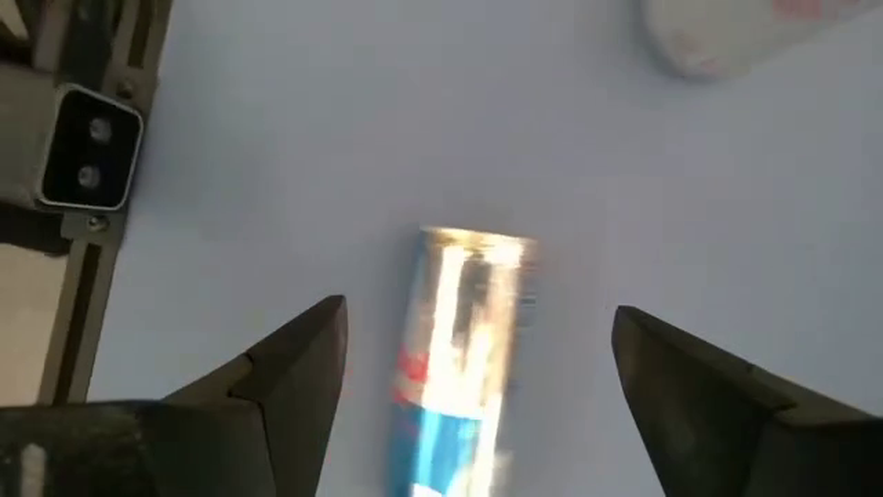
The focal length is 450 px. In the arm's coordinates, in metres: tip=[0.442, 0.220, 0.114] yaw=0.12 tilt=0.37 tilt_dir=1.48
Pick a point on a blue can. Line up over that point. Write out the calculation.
Blue can: pixel (462, 351)
Going straight down, the gripper lands at: (466, 302)
Error right in the picture: about -0.001 m
Error up in the picture: about -0.017 m
Picture right, in the arm's axes = (cos(yaw), sin(yaw)) = (cos(0.12), sin(0.12)) = (0.993, 0.120)
Picture up, in the arm's axes = (-sin(yaw), cos(yaw)) = (-0.120, 0.993)
Move = error right * picture right + error up * picture up = -0.001 * (0.993, 0.120) + (-0.017) * (-0.120, 0.993) = (0.001, -0.017) m
New position = tip + move = (0.442, 0.220) + (0.001, -0.017) = (0.443, 0.203) m
Length of the move = sqrt(0.001^2 + (-0.017)^2) = 0.017 m
Already lined up (within 0.02 m)? 0.017 < 0.02, so yes
